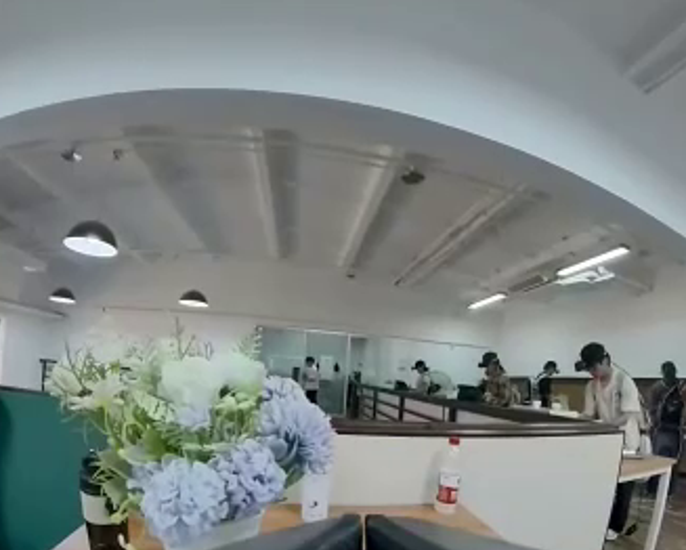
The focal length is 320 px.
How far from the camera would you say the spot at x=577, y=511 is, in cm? about 82.1 cm
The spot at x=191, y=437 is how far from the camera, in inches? about 5.6 in
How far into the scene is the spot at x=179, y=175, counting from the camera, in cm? about 361.0 cm
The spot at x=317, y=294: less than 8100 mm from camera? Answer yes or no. yes
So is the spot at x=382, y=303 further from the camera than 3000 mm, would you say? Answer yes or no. yes
